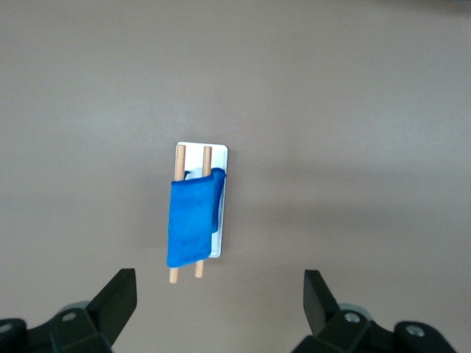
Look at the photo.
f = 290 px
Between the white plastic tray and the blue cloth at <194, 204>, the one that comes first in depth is the blue cloth.
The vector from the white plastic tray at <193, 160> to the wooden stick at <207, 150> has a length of 4.1 in.
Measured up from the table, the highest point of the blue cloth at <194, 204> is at 5.4 in.
